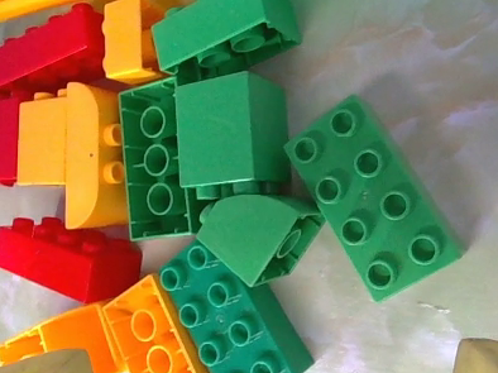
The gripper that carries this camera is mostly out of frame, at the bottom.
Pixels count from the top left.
How far ahead of your fingertips is the green brick at (239,23), counting only the way the gripper faces, in millimeters?
Roughly 112 mm.
How far ahead of your fingertips is the green lego at (379,209), counting only the way the gripper faces, in millimeters?
Roughly 72 mm.
How much should the hand move in the plane perpendicular to the gripper's axis to point right at the green brick at (239,23), in millimeters?
11 mm to the left; 48 mm up.
How far must the arm move sideways so the gripper is aligned with the green lego at (379,209), in millimeters?
36 mm to the right.
